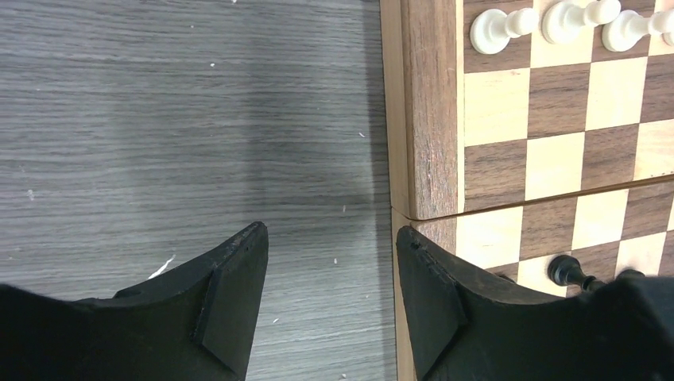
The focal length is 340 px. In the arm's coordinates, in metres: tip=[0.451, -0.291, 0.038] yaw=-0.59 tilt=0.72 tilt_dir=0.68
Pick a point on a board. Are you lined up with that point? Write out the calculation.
Board: at (534, 122)
Going straight down, the gripper lands at: (323, 224)
Error right in the picture ≈ 0.089 m
Error up in the picture ≈ 0.048 m
Picture right, in the arm's axes = (cos(yaw), sin(yaw)) = (cos(-0.59), sin(-0.59)) = (0.831, -0.556)
Picture up, in the arm's axes = (-sin(yaw), cos(yaw)) = (0.556, 0.831)
Move = error right × picture right + error up × picture up = 0.089 × (0.831, -0.556) + 0.048 × (0.556, 0.831) = (0.101, -0.010) m
Target = tip + move = (0.451, -0.291) + (0.101, -0.010) = (0.552, -0.301) m
Distance to move = √(0.101² + (-0.010)²) = 0.101 m
Lined up (within 0.02 m)? 0.101 ≥ 0.02, so no
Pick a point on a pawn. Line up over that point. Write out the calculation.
Pawn: at (497, 27)
Going straight down, the gripper lands at: (323, 224)
Error right in the picture ≈ 0.062 m
Error up in the picture ≈ 0.084 m
Picture right, in the arm's axes = (cos(yaw), sin(yaw)) = (cos(-0.59), sin(-0.59)) = (0.831, -0.556)
Picture up, in the arm's axes = (-sin(yaw), cos(yaw)) = (0.556, 0.831)
Move = error right × picture right + error up × picture up = 0.062 × (0.831, -0.556) + 0.084 × (0.556, 0.831) = (0.098, 0.035) m
Target = tip + move = (0.451, -0.291) + (0.098, 0.035) = (0.549, -0.256) m
Distance to move = √(0.098² + 0.035²) = 0.104 m
Already lined up (within 0.02 m)? 0.104 ≥ 0.02, so no
